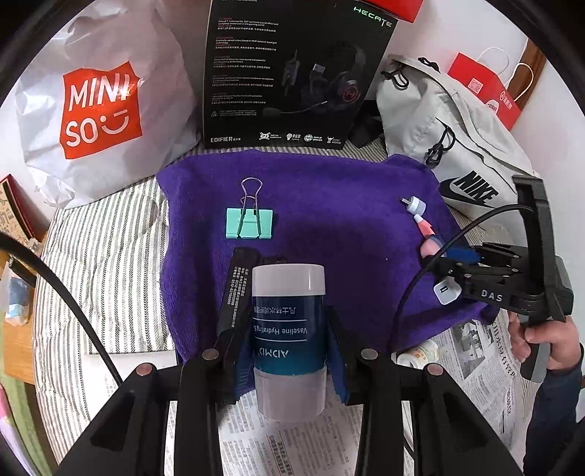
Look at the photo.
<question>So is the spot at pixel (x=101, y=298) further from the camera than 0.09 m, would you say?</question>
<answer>Yes.</answer>
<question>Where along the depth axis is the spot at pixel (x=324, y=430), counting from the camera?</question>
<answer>~14 cm.</answer>
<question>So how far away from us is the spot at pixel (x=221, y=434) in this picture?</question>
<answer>~12 cm.</answer>
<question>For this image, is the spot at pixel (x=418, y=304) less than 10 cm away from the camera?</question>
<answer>No.</answer>
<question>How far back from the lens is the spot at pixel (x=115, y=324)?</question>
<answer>~14 cm.</answer>
